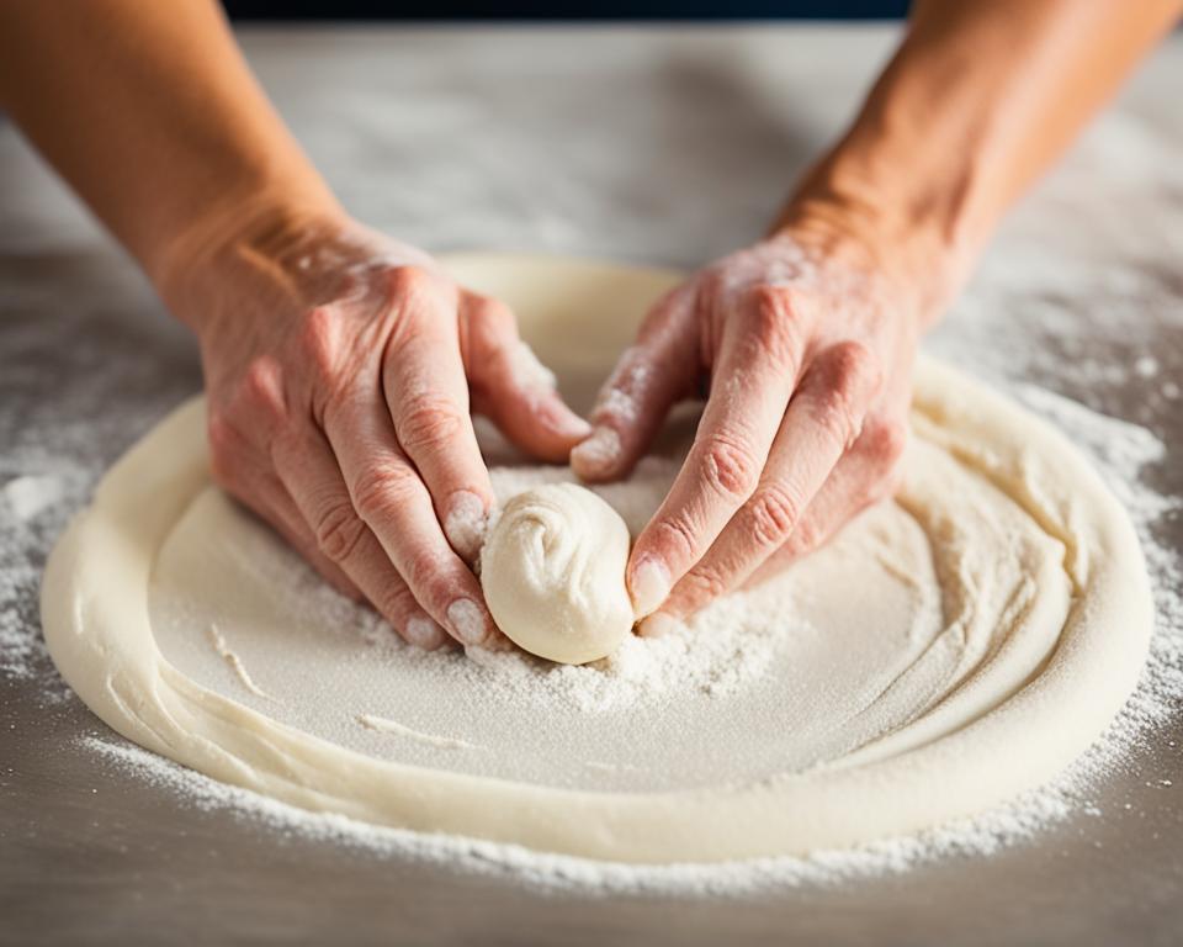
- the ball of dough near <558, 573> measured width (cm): 5.1
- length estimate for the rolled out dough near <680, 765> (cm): 39.1
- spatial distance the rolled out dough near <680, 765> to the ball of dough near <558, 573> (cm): 7.7
